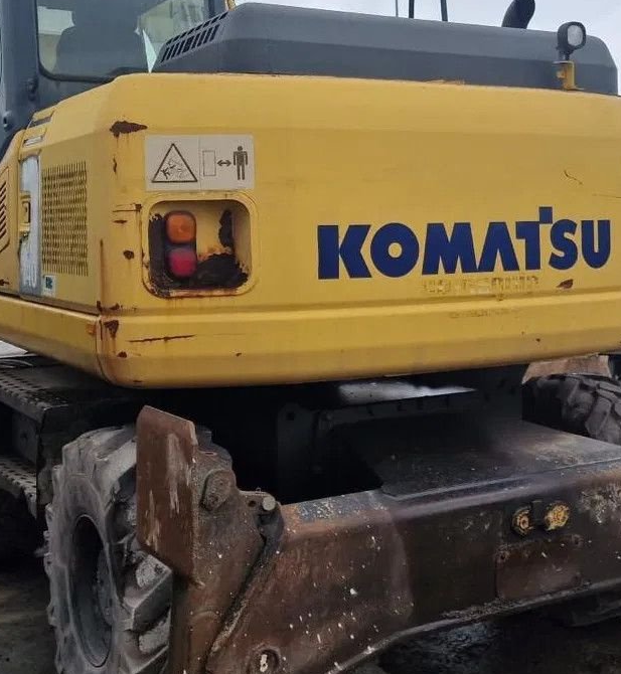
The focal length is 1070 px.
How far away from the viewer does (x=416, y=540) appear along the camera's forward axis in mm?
3144

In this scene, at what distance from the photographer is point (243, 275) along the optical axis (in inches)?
122

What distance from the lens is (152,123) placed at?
120 inches

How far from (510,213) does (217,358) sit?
1055 mm

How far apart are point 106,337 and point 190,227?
1.31 feet

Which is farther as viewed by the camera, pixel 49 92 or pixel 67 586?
pixel 49 92

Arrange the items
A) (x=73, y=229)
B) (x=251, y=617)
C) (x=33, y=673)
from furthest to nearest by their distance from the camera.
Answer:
1. (x=33, y=673)
2. (x=73, y=229)
3. (x=251, y=617)

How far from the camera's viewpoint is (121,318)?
3071mm

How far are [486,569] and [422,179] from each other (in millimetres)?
1212

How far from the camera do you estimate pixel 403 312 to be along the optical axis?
324cm

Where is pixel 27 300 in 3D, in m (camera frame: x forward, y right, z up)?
(4.03, -1.05, 0.14)

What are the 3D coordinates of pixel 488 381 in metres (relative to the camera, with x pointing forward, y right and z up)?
(4.20, 0.71, -0.18)

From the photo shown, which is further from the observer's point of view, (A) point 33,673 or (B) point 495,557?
(A) point 33,673

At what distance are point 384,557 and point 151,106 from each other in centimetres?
146

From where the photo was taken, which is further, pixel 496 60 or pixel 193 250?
pixel 496 60

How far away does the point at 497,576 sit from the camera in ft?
10.7

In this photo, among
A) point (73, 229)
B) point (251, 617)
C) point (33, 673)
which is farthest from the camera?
point (33, 673)

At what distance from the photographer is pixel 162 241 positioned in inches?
121

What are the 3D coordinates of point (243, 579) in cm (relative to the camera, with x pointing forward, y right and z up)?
(290, -18, -66)

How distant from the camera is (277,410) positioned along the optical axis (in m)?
3.77

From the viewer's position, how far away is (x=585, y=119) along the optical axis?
11.5 ft

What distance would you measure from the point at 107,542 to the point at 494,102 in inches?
72.1

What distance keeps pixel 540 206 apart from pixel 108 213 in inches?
53.9
